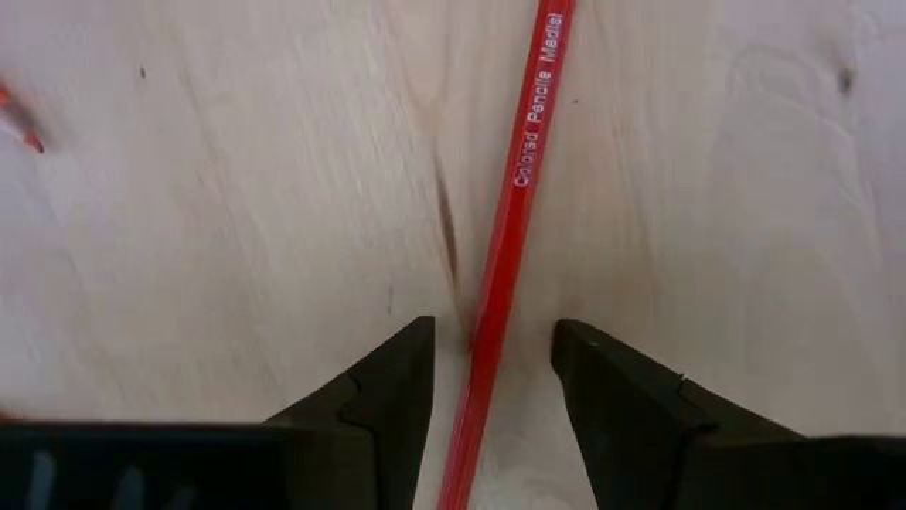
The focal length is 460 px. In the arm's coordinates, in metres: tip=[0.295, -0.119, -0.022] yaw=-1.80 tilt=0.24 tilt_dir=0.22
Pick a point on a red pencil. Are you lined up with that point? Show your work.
Red pencil: at (496, 288)
Where the gripper would land: (499, 340)
Offset right in the image ≈ 0.000 m
Offset up in the image ≈ 0.015 m
Image right, in the arm's axes = (cos(yaw), sin(yaw)) = (cos(-1.80), sin(-1.80)) = (-0.227, -0.974)
Image up, in the arm's axes = (-sin(yaw), cos(yaw)) = (0.974, -0.227)
Move = offset right * image right + offset up * image up = 0.000 * (-0.227, -0.974) + 0.015 * (0.974, -0.227) = (0.015, -0.003) m
Target = tip + move = (0.295, -0.119) + (0.015, -0.003) = (0.310, -0.122) m
Distance to move = sqrt(0.015^2 + (-0.003)^2) = 0.015 m
Lined up (within 0.02 m)? 0.015 < 0.02, so yes
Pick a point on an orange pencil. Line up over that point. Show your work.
Orange pencil: at (23, 129)
Where the gripper would land: (499, 340)
Offset right in the image ≈ -0.103 m
Offset up in the image ≈ 0.050 m
Image right, in the arm's axes = (cos(yaw), sin(yaw)) = (cos(-1.80), sin(-1.80)) = (-0.227, -0.974)
Image up, in the arm's axes = (-sin(yaw), cos(yaw)) = (0.974, -0.227)
Move = offset right * image right + offset up * image up = -0.103 * (-0.227, -0.974) + 0.050 * (0.974, -0.227) = (0.072, 0.089) m
Target = tip + move = (0.295, -0.119) + (0.072, 0.089) = (0.367, -0.030) m
Distance to move = sqrt(0.072^2 + 0.089^2) = 0.114 m
Already lined up (within 0.02 m)? 0.114 >= 0.02, so no
